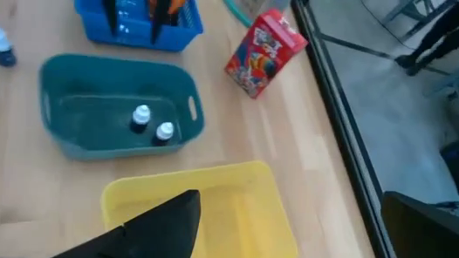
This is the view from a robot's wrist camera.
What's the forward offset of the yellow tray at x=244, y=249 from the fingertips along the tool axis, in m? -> 0.201 m.
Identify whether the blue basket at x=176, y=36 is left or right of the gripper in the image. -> Left.
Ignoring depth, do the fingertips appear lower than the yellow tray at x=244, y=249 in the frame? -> No.
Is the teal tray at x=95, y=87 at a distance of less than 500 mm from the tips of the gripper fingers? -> Yes.
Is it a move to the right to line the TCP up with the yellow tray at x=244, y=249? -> No.
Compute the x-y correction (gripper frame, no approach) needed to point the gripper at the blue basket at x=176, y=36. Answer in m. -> Left 0.137 m / up 0.073 m.
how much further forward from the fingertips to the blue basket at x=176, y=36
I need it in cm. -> 32.9 cm.
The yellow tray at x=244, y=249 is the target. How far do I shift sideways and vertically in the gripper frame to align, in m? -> Left 0.040 m / down 0.185 m.
